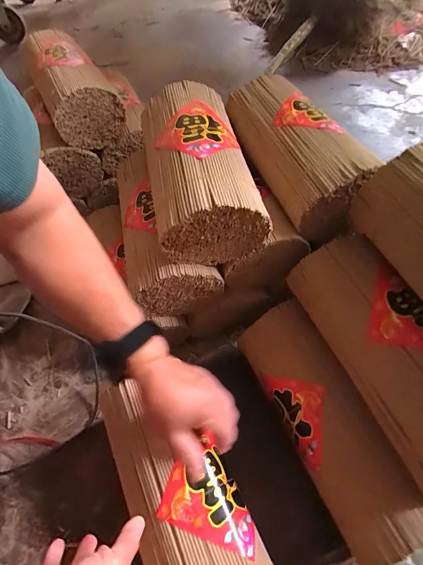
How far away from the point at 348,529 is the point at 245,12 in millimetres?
1868

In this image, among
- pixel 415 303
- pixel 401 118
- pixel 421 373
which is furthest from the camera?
pixel 401 118

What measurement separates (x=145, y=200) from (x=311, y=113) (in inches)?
12.13

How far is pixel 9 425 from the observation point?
547 mm

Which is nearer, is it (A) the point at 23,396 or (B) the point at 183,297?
(B) the point at 183,297

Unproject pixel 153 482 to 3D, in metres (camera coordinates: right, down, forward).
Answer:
(-0.068, 0.235, 0.381)

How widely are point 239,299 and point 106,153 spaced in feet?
1.407

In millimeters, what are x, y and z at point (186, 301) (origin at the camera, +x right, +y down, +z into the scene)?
(-40, 30, 523)

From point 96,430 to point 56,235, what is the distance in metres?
0.395

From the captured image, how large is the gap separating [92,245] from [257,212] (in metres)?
0.200

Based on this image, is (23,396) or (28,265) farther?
(23,396)

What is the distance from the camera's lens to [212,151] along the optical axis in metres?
0.457

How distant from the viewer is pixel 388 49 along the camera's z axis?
49.83 inches

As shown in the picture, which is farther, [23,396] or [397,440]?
[23,396]

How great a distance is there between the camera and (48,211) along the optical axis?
297 mm

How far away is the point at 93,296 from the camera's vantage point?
0.311m

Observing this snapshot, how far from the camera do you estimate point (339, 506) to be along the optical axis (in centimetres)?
40.7

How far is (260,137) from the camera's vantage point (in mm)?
541

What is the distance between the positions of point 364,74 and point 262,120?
91.8cm

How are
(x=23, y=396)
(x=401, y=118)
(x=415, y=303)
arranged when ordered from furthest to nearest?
(x=401, y=118)
(x=23, y=396)
(x=415, y=303)

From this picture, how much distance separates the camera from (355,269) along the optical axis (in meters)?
0.430

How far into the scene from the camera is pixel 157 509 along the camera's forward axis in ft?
1.196

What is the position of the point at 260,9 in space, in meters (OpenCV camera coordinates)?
(0.203, -1.139, 1.354)
